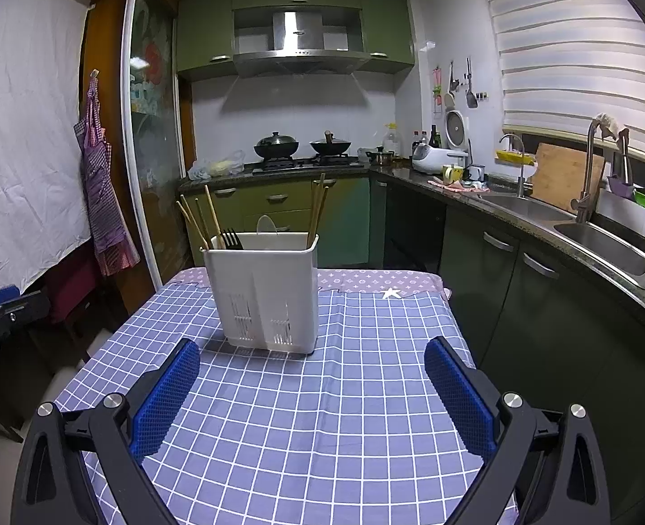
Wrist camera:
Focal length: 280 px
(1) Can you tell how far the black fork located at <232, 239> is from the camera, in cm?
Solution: 37.2 centimetres
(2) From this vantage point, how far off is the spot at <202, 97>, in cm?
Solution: 181.2 centimetres
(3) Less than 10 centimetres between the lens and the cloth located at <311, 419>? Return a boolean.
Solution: false
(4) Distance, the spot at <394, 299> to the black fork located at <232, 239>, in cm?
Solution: 30.0 centimetres
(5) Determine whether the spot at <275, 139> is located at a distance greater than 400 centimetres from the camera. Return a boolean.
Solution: false
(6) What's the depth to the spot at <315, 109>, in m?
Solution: 2.028 metres
